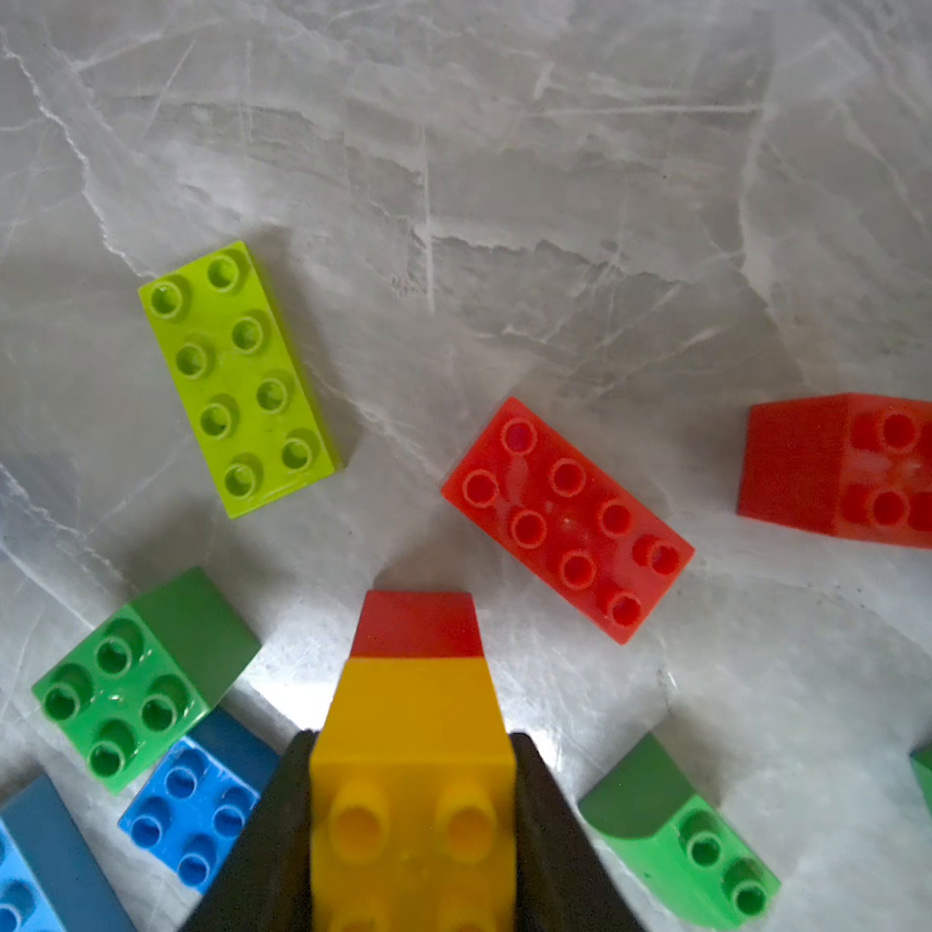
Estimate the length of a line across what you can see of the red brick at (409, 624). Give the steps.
True size ≈ 3.1 cm
Edge pixels: (358, 624), (477, 626)
Size in the image = sqrt((477 - 358)^2 + (626 - 624)^2) = 119 px
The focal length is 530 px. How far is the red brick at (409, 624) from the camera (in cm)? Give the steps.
Depth = focal length * true size / size in the image = 530 * 3.1 / 119 = 13.8 cm
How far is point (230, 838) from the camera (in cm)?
14.2
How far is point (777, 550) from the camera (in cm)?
15.9
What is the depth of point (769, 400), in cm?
15.8
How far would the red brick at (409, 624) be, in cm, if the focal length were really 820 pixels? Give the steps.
Depth = focal length * true size / size in the image = 820 * 3.1 / 119 = 21.4 cm
